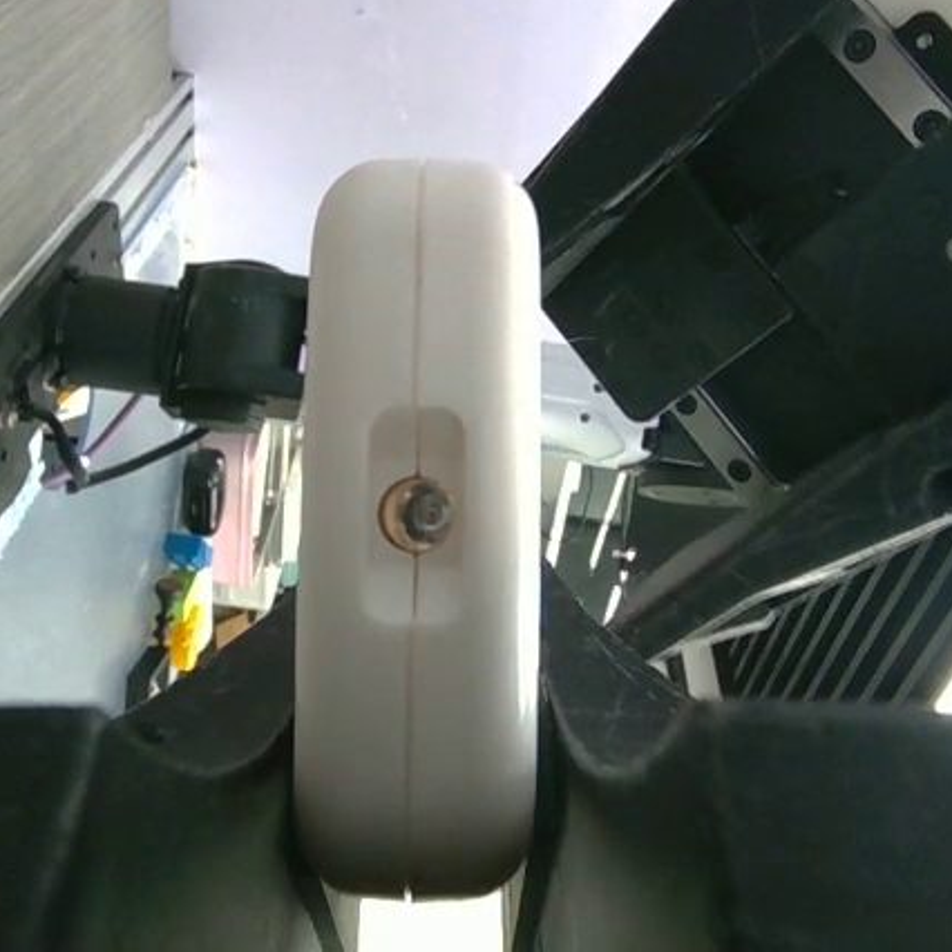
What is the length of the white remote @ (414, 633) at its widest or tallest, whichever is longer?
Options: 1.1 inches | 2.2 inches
2.2 inches
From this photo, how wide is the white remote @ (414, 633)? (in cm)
1.8 centimeters
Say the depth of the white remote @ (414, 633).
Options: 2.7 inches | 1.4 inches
2.7 inches
